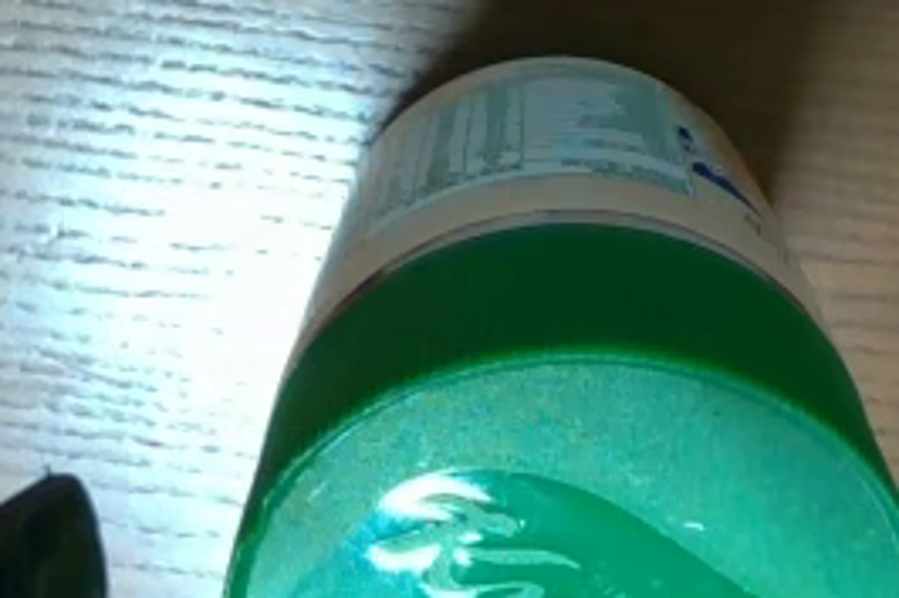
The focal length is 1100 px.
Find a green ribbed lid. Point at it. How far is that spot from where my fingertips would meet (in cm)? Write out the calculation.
Where the fingertips would meet: pixel (548, 566), depth ≈ 9.5 cm
Green ribbed lid: pixel (579, 559), depth ≈ 9.3 cm
Ahead = object depth - fingertip depth = 9.3 - 9.5 = -0.2 cm
Right of the fingertips ≈ 0.3 cm
Down from the fingertips ≈ -0.1 cm
Distance = √(ahead² + right² + down²) = √((-0.2)² + 0.3² + (-0.1)²) = 0.4 cm
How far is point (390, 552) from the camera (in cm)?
9.3
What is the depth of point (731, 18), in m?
0.17
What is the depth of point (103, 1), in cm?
16.3
